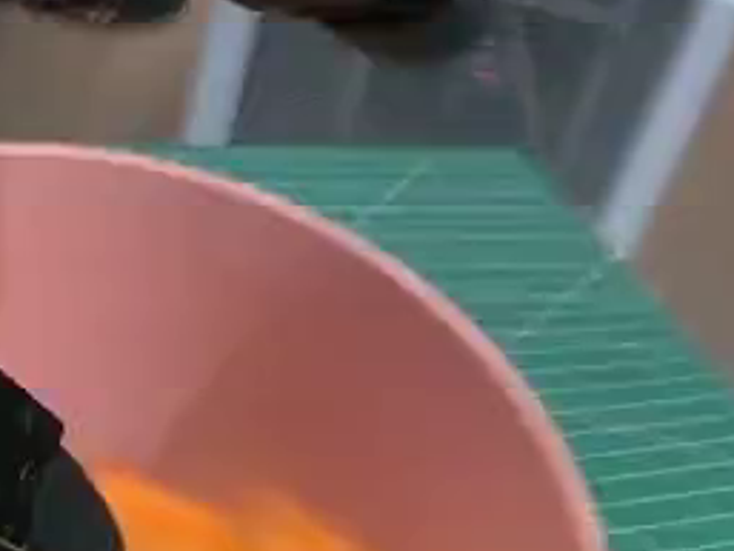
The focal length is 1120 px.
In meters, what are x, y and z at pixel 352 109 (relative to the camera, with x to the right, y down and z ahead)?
(-0.020, -0.215, 1.445)

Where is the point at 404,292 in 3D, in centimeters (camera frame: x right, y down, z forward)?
(0.8, 0.4, 27.3)

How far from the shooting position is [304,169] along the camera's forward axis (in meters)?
0.480

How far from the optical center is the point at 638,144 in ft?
4.573

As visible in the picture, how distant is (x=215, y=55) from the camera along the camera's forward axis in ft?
4.439

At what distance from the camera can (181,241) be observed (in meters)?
0.287

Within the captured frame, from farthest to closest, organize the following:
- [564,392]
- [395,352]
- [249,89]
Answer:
1. [249,89]
2. [564,392]
3. [395,352]

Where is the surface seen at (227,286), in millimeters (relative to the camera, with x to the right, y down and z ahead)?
(-36, 3, 290)

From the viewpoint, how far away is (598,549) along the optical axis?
0.722 feet

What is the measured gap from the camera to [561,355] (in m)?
0.428

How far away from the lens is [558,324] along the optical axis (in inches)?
17.41

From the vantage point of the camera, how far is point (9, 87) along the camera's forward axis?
63.53 inches

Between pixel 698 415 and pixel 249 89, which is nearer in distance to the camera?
pixel 698 415

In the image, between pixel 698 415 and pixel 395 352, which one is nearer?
pixel 395 352

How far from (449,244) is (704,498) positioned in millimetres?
136

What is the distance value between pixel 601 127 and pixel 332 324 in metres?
1.203

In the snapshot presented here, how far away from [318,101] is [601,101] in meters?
0.353

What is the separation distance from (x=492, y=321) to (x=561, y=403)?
0.043m

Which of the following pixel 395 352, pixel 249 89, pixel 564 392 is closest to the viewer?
pixel 395 352

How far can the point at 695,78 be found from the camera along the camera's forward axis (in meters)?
1.343

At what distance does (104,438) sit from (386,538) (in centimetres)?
8.3

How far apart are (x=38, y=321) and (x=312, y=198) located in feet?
0.621

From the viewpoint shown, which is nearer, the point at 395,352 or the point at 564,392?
the point at 395,352
